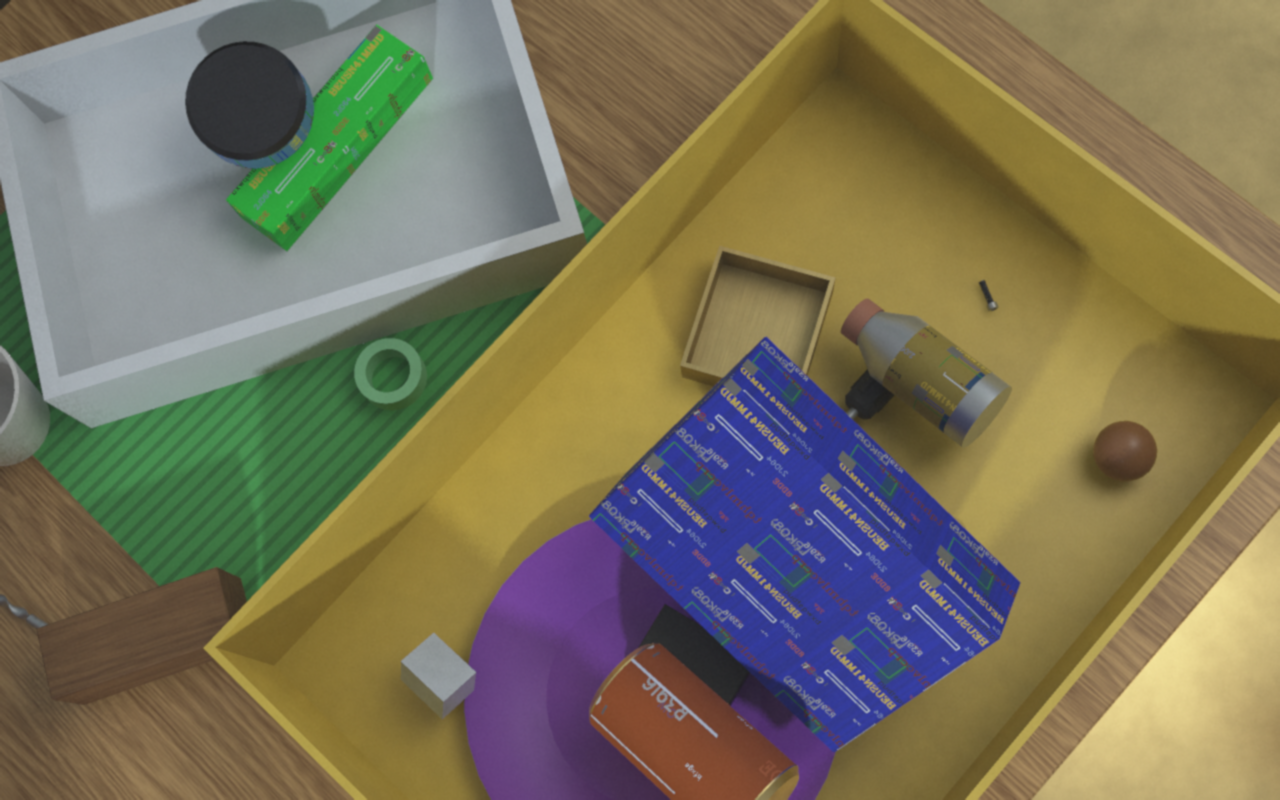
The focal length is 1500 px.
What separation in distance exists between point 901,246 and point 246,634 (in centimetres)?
52.0

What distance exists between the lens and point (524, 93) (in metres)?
1.045

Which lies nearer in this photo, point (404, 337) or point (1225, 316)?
point (1225, 316)

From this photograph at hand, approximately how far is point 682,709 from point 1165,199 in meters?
0.509

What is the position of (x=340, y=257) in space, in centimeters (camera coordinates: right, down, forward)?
(-21.9, -10.4, 110.0)

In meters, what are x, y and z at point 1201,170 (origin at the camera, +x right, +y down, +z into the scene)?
(0.402, -0.164, 1.075)

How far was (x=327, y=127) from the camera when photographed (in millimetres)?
1088

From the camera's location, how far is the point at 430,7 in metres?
1.150

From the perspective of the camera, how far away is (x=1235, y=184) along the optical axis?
1.755 m

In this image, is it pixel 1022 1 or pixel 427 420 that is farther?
pixel 1022 1

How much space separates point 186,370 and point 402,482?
0.183 metres

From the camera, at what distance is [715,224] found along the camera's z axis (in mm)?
1087

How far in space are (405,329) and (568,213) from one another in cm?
15.7

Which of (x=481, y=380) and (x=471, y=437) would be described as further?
(x=471, y=437)

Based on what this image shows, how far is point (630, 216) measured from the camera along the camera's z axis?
97.8 cm

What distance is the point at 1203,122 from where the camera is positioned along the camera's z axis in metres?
1.779

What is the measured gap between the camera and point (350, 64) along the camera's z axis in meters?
1.101
